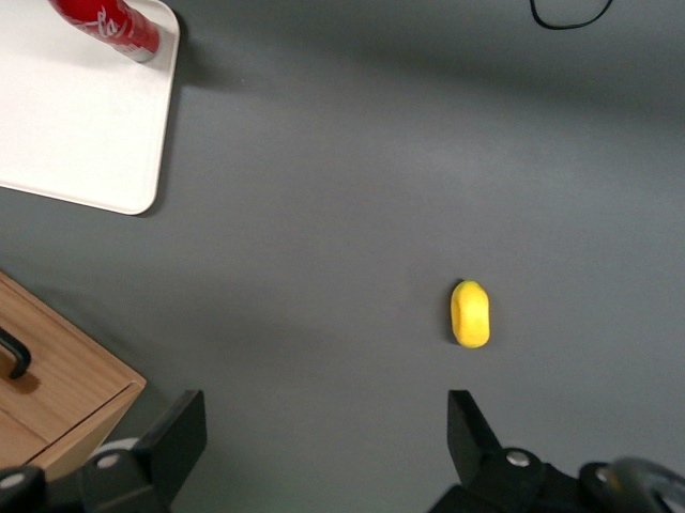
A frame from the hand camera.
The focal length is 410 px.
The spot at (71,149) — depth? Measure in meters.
0.522 m.
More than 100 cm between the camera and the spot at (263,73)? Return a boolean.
False
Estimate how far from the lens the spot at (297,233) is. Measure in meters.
0.534 m.
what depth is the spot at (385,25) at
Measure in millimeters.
494 mm.
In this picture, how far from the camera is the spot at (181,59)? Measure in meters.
0.506 m.
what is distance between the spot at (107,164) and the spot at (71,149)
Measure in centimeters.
5.0 cm.
